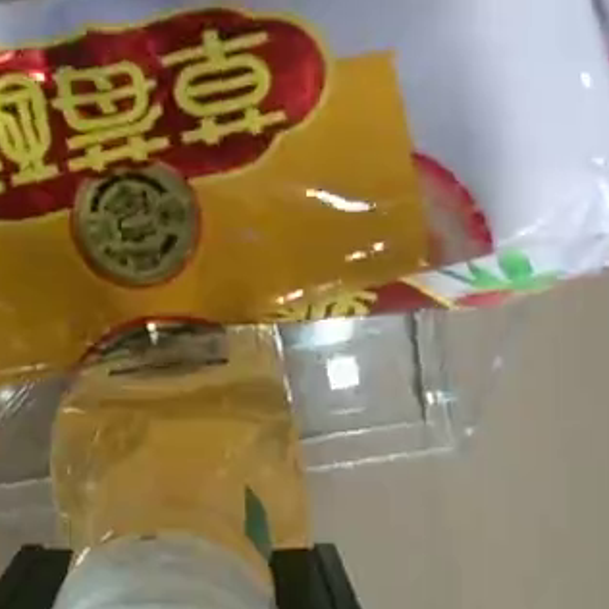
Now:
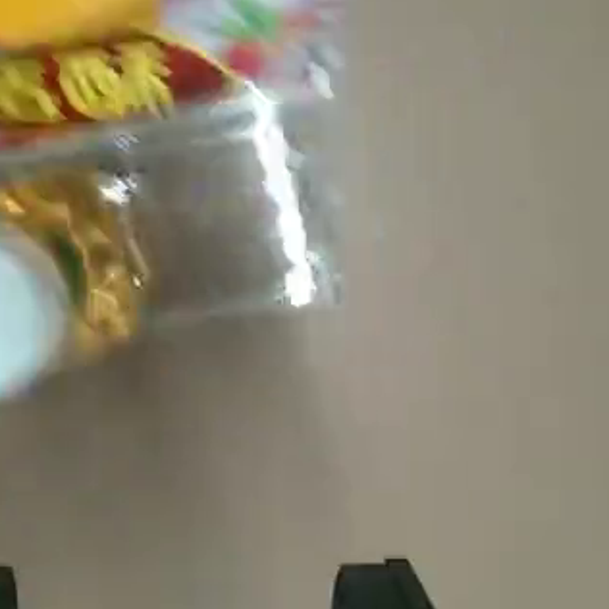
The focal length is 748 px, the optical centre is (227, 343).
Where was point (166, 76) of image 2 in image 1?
[371, 299]
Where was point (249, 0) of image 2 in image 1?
[519, 257]
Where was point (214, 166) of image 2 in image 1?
hidden
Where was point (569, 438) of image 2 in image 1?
out of view
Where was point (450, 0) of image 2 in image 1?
hidden
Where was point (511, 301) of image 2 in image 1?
out of view
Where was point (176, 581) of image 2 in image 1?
out of view
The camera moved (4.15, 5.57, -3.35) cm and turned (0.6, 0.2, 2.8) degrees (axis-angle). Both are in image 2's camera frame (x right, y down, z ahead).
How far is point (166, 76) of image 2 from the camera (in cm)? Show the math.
Same point in image 1: (371, 299)
Lens distortion: small
With the camera's turn undone = (371, 299) rotated by (-0.6, -0.2, -2.8) degrees = (366, 300)
Disparity in y = 300 − 76 = 224 px
Pixels from centre = 300 − 343 = -43 px
Depth = (focal length × move down − pixels from centre × move ahead) ÷ disparity = (748 × 5.57 − (-43) × (-3.35)) ÷ 224 = (4166.36 − 144.05) ÷ 224 = 4022.31 ÷ 224 = 18.0 cm
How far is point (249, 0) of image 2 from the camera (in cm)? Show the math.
Same point in image 1: (519, 257)
Lens distortion: small
With the camera's turn undone = (519, 257) rotated by (-0.6, -0.2, -2.8) degrees = (511, 251)
Disparity in x = 511 − 249 = 262 px
Pixels from centre = 511 − 227 = 284 px
Depth = (focal length × move right − pixels from centre × move ahead) ÷ disparity = (748 × 4.15 − 284 × (-3.35)) ÷ 262 = (3104.2 − (-951.4)) ÷ 262 = 4055.6 ÷ 262 = 15.5 cm
